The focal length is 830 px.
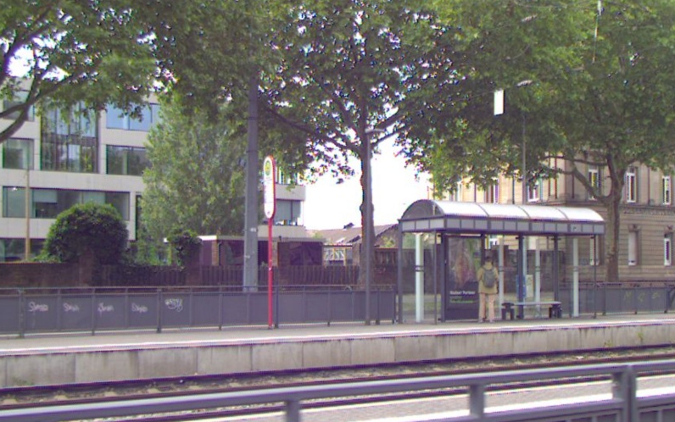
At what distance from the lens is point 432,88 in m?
33.6

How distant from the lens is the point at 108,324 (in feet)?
56.3

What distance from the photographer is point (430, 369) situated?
13.1 m

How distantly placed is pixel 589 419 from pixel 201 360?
7.96 metres

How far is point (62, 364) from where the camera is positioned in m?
12.4

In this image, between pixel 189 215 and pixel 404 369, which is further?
pixel 189 215

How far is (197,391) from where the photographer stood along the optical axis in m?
11.0

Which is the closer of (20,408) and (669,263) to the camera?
(20,408)

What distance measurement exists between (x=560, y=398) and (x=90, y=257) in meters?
29.9

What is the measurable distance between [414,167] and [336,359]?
2314 cm

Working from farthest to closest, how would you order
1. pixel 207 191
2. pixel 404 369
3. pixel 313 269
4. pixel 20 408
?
pixel 207 191 > pixel 313 269 > pixel 404 369 > pixel 20 408

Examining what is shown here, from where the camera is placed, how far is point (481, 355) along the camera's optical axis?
15.7m

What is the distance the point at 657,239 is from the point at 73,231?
37.9 m

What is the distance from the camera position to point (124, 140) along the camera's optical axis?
71.2 metres

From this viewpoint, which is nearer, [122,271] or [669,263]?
[122,271]

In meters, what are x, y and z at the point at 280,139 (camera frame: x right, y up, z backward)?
(-2.51, 2.96, -36.19)

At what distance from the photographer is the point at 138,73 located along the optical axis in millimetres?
19405

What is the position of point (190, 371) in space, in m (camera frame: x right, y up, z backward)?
(-2.42, -2.53, -13.50)

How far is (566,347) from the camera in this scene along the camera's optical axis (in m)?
17.0

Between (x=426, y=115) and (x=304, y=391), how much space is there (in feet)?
78.4

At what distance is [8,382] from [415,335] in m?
7.49

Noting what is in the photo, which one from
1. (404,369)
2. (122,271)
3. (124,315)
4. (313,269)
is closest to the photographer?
(404,369)

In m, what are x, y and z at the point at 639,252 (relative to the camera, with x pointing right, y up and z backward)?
(19.31, -2.64, -54.07)
